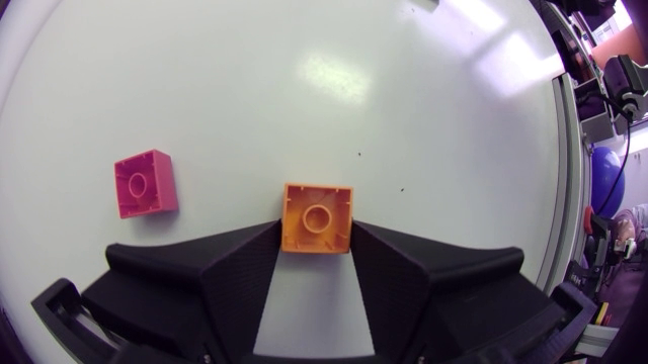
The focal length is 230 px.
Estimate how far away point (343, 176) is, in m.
0.129
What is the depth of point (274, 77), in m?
0.134
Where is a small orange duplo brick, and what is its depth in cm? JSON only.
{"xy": [316, 214], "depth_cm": 9.4}
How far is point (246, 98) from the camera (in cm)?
13.0
